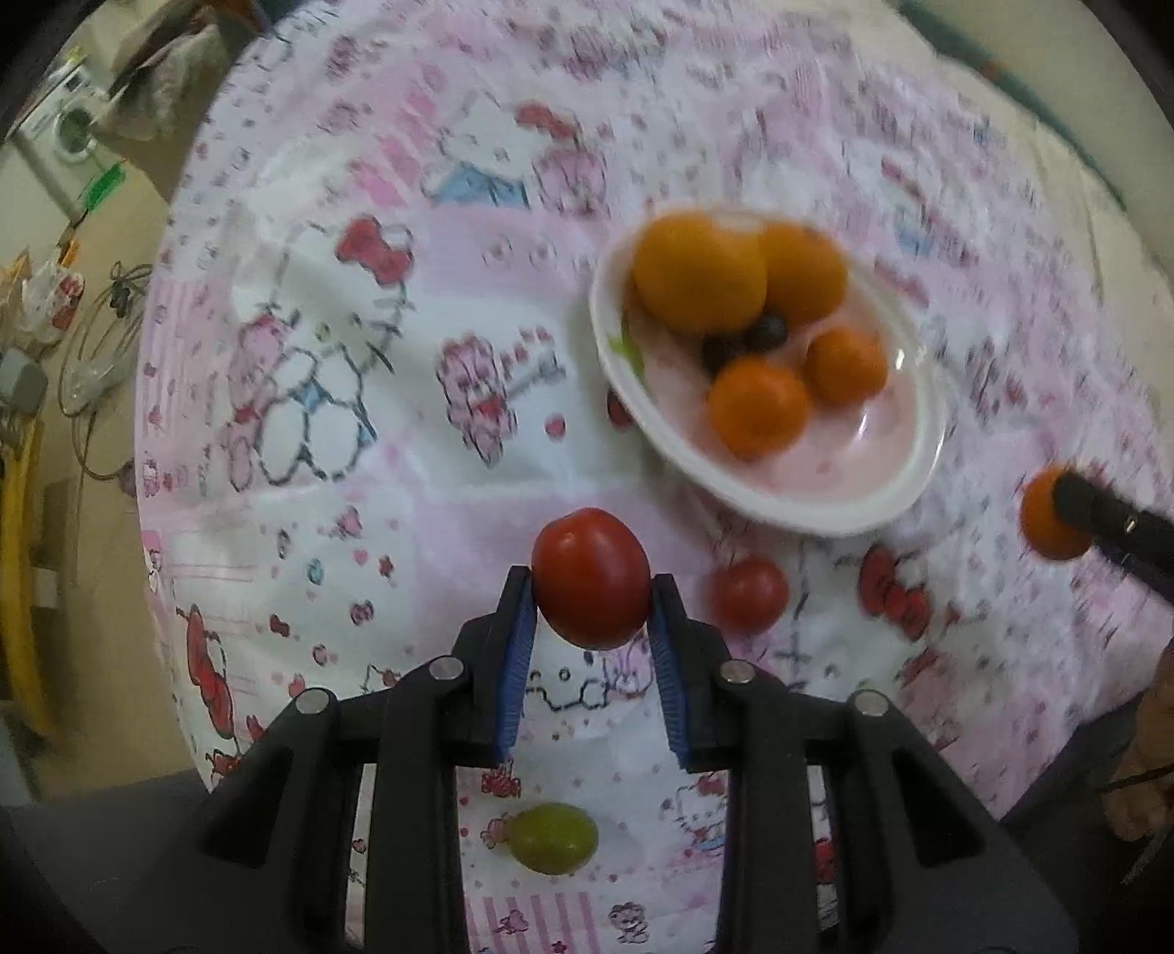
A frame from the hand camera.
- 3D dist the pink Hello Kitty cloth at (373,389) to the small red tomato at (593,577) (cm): 12.3
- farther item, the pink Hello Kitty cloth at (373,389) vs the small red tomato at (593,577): pink Hello Kitty cloth
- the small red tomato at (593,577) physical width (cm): 3.1
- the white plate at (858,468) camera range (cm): 19.6
